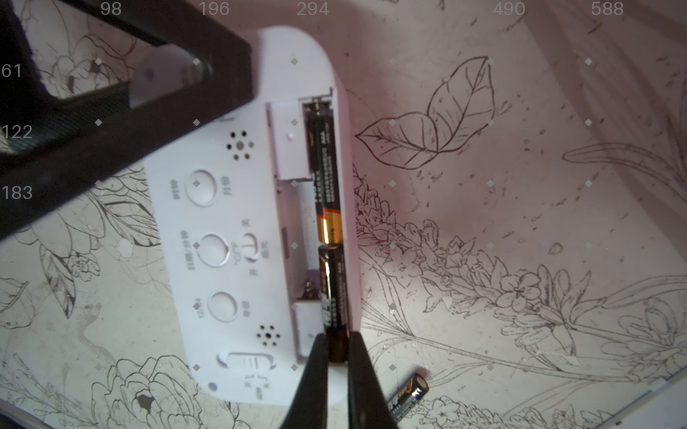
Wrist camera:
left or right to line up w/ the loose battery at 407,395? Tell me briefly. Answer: Right!
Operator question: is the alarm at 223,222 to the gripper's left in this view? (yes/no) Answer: yes
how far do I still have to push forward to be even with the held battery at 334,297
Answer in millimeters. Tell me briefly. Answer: 7 mm ahead.
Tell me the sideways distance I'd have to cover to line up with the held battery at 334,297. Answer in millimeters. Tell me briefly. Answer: Roughly 2 mm to the left.
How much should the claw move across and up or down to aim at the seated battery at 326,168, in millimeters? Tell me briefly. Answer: That's 5 mm to the left and 62 mm up.
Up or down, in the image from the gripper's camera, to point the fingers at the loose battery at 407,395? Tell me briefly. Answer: Down from the camera's view.
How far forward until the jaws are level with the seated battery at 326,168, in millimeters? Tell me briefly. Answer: Something like 20 mm.
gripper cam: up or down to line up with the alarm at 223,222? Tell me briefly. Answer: Nudge it up.
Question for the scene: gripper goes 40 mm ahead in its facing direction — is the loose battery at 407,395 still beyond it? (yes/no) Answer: no
